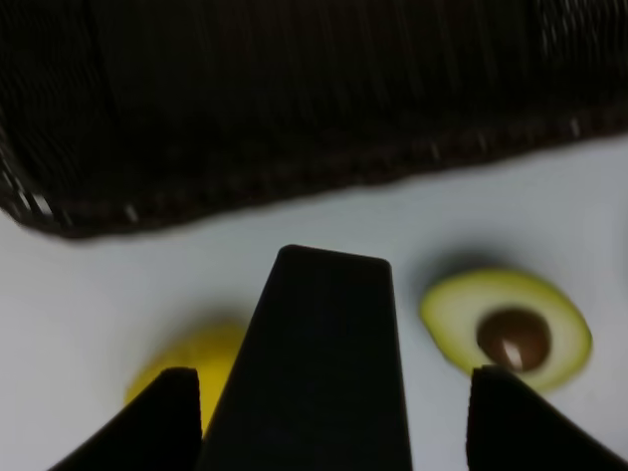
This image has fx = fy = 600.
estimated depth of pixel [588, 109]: 0.241 m.
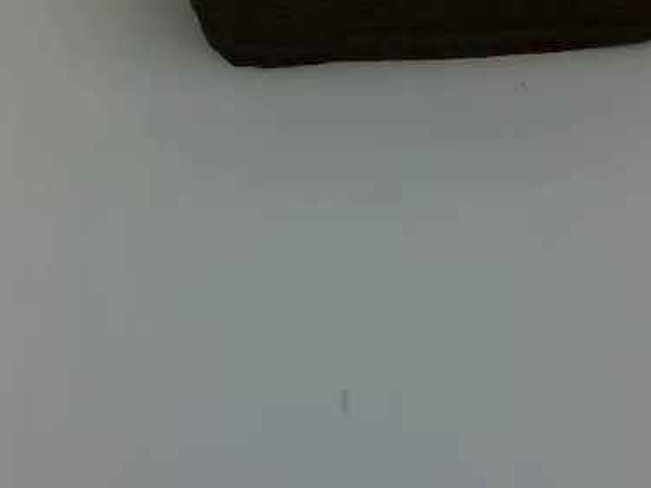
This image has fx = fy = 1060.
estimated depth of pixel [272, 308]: 0.451 m.
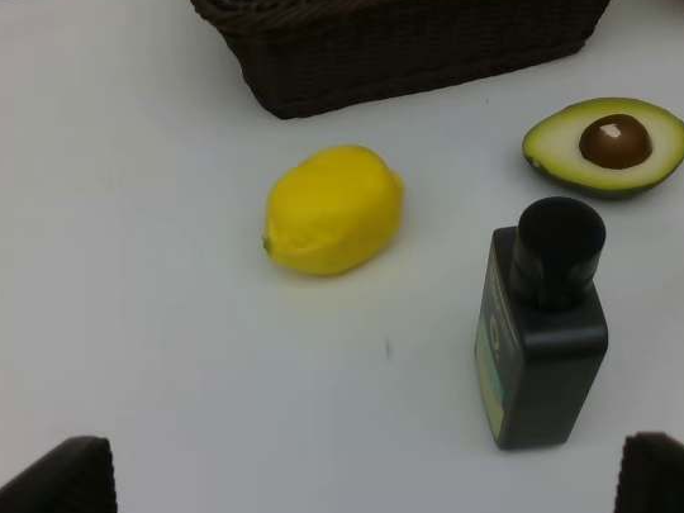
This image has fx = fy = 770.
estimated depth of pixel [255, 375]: 0.423 m.
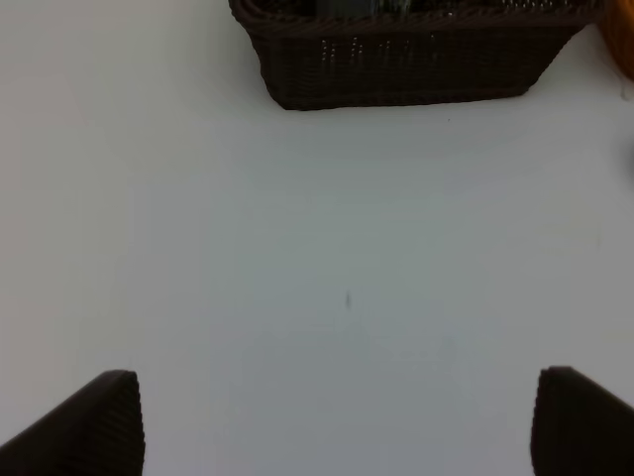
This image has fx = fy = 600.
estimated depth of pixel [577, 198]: 0.495 m.
